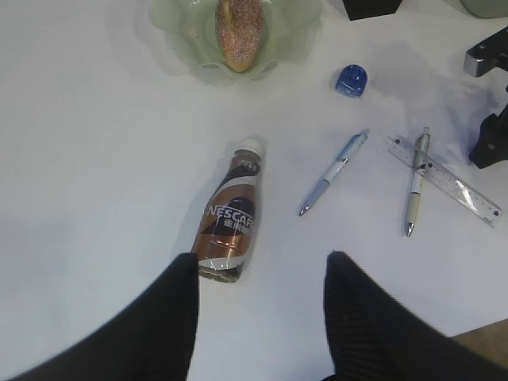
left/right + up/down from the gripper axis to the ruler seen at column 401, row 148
Right: 183 millimetres / down: 73 millimetres
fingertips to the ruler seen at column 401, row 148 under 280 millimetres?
No
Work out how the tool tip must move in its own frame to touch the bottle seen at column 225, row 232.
Left: 35 millimetres / down: 123 millimetres / forward: 253 millimetres
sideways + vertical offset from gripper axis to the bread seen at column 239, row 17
Left: 24 millimetres / up: 83 millimetres
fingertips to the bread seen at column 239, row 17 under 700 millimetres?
Yes
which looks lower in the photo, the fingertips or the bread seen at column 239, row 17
The fingertips
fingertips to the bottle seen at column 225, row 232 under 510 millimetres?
Yes
